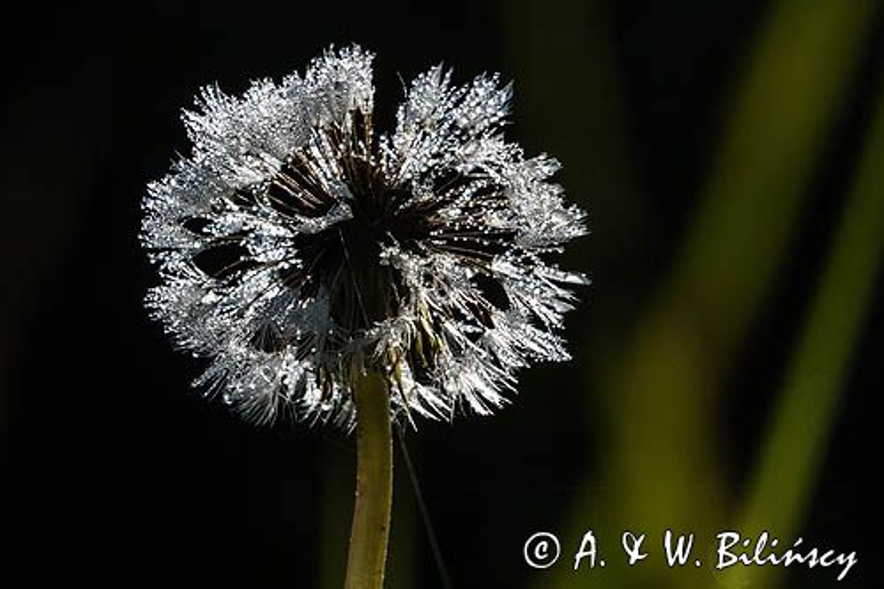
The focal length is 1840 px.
Operator: What is the depth value of the dandelion seed? Report lengths in centimeters. A rough figure will do. Number only.
Robot: 16
Operator: What's the depth to the point at <435, 103>? Report lengths in centimeters. A rough figure will do. Number only.
Robot: 16
Operator: Can you measure the point at <331, 344> to the dandelion seed @ <358, 244>? Report lengths in centimeters. A rough figure will do. Number only.
Robot: 1
Operator: What's the camera's distance to the point at <315, 168>? Report lengths in centimeters. A rough figure will do. Number only.
Robot: 16
Operator: Depth estimate for the point at <331, 344>, please. Report lengths in centimeters. A rough figure will do. Number only.
Robot: 15
